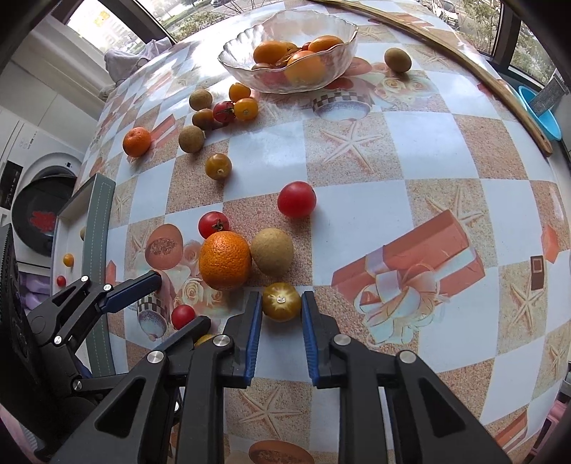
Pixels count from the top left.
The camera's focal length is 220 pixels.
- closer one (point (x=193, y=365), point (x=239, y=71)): point (x=193, y=365)
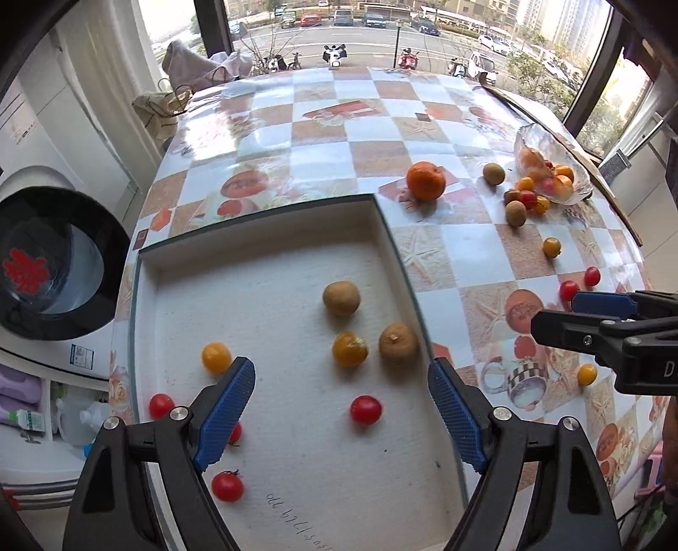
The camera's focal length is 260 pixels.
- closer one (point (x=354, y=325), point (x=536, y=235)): point (x=354, y=325)
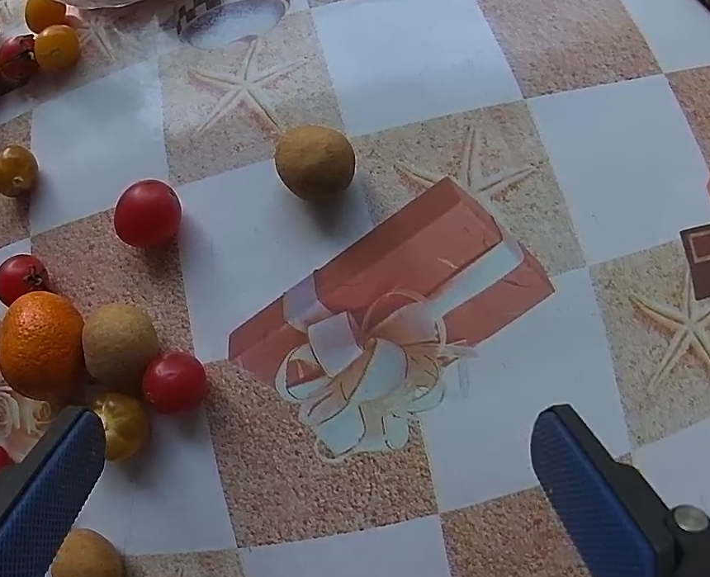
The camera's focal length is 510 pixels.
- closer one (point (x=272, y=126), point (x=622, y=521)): point (x=622, y=521)
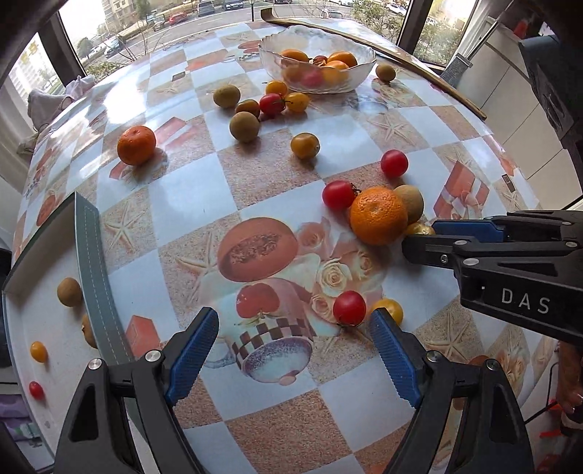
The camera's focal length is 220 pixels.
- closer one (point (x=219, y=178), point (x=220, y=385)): point (x=220, y=385)
